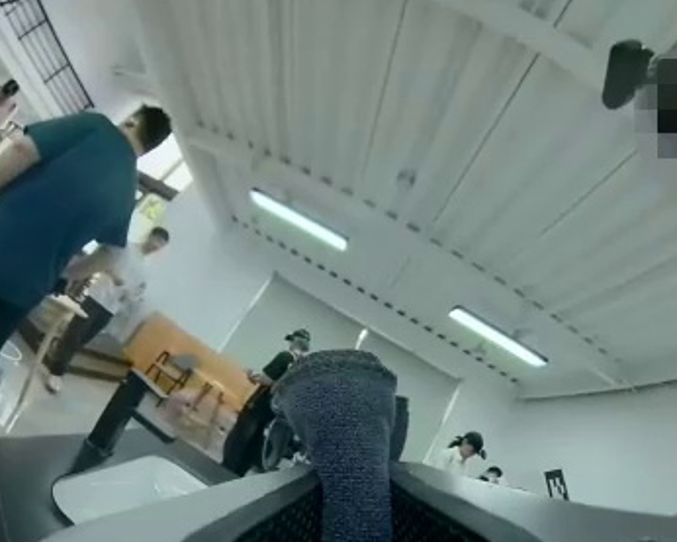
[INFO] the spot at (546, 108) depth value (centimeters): 140.7
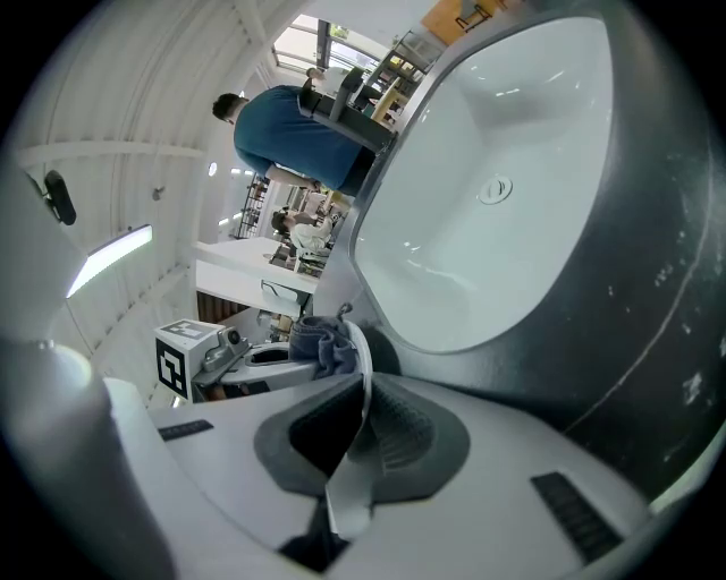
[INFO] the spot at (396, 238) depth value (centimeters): 28.4
